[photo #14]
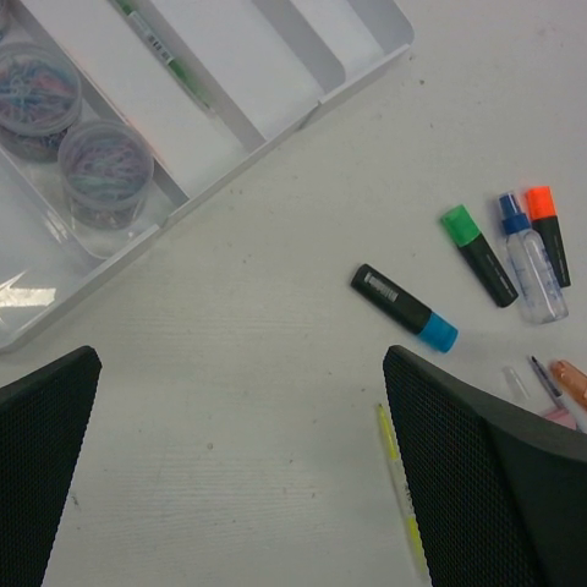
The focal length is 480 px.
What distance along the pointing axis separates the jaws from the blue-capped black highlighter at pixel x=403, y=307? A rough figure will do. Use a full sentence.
The forward offset of the blue-capped black highlighter at pixel x=403, y=307 from the gripper's fingertips along the tool axis is 0.18m.
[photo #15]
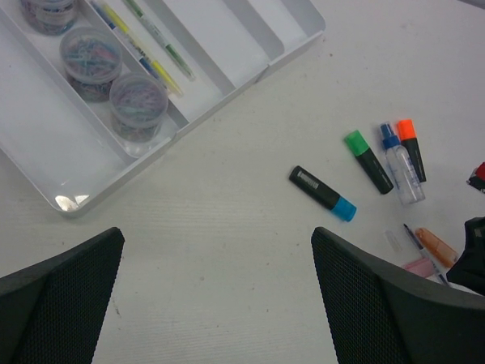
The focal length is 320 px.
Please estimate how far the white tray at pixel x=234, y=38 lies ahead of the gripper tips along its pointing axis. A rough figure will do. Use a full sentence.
Ignoring sideways offset, the white tray at pixel x=234, y=38 is ahead of the fingertips along the gripper's pointing direction by 0.38m.
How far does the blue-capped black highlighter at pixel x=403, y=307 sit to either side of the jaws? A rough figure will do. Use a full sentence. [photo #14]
Laterally, the blue-capped black highlighter at pixel x=403, y=307 lies away from the gripper tips by 0.13m to the right.
